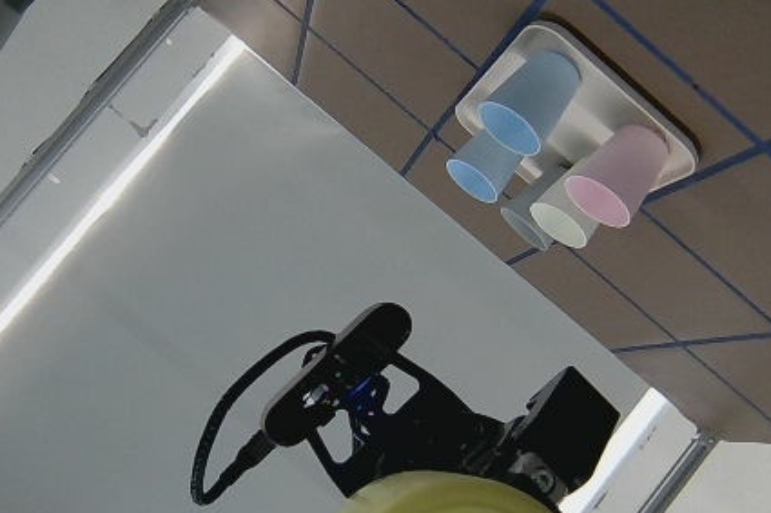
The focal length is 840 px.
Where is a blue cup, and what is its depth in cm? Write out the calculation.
Pixel: (525, 107)
Endpoints: (509, 76), (555, 122)
Apparent size = sqrt((555 - 509)^2 + (122 - 76)^2) = 65 px
Real size ≈ 6.5 cm
Distance from the camera = focal length * real size / apparent size = 840 * 6.5 / 65 = 84.0 cm
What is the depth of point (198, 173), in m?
2.558
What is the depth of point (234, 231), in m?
2.557
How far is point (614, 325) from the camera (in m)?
1.355
